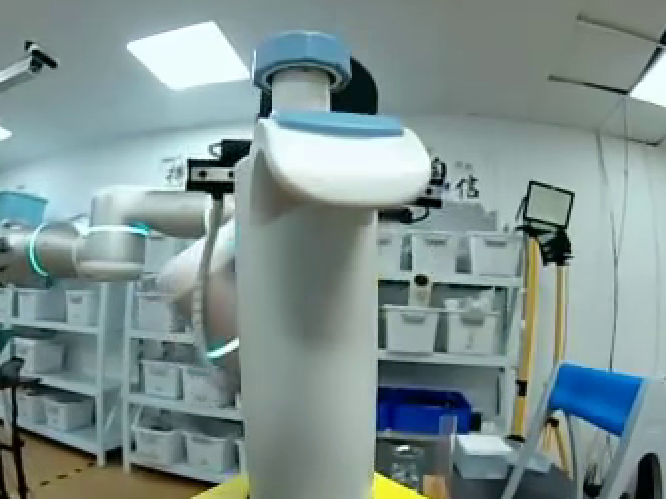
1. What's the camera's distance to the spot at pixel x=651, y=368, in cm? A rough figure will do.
It's roughly 228 cm from the lens.
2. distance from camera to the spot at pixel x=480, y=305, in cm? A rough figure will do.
It's roughly 197 cm from the lens.
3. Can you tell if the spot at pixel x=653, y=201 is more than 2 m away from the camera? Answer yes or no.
Yes
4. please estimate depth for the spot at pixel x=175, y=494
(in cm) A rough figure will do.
It's 204 cm away.
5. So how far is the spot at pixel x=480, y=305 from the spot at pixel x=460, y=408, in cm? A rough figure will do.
Best guess: 62 cm.
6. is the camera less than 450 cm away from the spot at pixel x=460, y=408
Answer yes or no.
Yes
